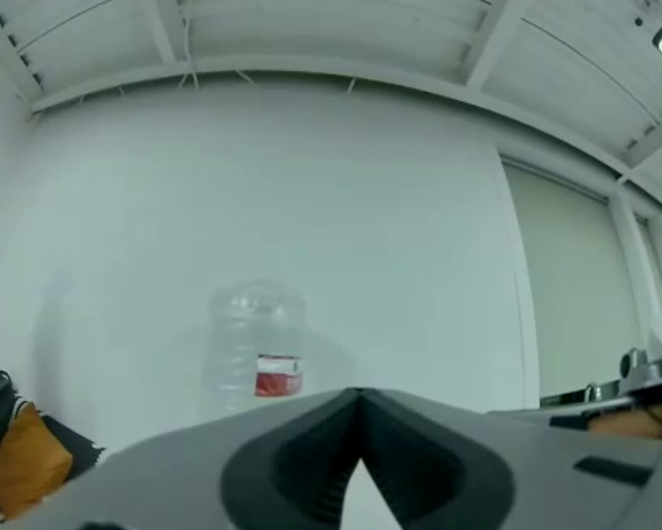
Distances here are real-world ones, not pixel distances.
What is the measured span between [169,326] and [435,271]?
1059 mm

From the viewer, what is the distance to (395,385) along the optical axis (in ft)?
2.537

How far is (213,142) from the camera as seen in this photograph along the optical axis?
3.832 feet

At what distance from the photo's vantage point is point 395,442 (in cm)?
7.5

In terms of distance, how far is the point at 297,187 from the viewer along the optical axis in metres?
1.060

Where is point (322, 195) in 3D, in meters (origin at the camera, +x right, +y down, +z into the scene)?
(-0.038, -0.303, 1.047)

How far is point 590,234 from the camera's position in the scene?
1297 mm

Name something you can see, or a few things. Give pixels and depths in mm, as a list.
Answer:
- bottle (258, 348): 549 mm

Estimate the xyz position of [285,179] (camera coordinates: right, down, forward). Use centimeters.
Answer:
(-20.9, -38.7, 107.7)

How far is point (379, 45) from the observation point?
1179 mm

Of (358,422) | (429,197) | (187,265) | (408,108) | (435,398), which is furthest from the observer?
(408,108)

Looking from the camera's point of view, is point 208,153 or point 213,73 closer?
point 208,153

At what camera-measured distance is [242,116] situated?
4.083 feet

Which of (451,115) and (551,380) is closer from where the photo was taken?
(551,380)

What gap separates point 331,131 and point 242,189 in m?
0.559

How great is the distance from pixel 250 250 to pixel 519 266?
3.989 ft

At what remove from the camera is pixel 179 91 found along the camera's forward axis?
137.2 cm

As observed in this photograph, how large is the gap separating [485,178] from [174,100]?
2.004 meters
